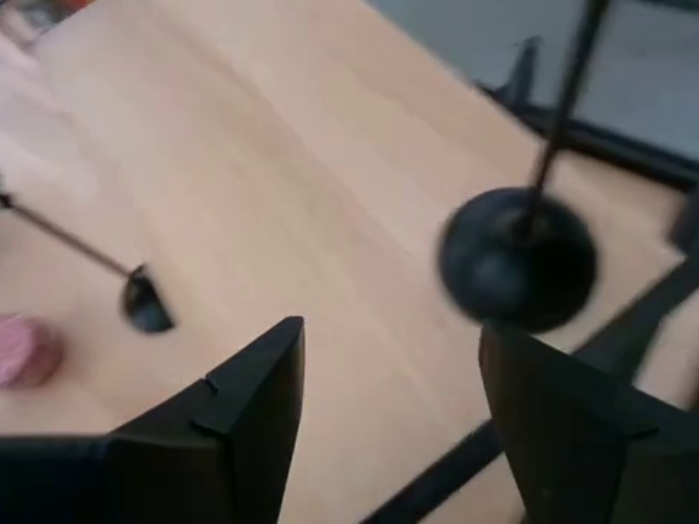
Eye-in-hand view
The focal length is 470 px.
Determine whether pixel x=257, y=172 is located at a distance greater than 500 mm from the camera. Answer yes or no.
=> No.
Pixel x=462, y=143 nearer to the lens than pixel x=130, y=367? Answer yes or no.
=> Yes.
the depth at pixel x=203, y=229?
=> About 252 mm.
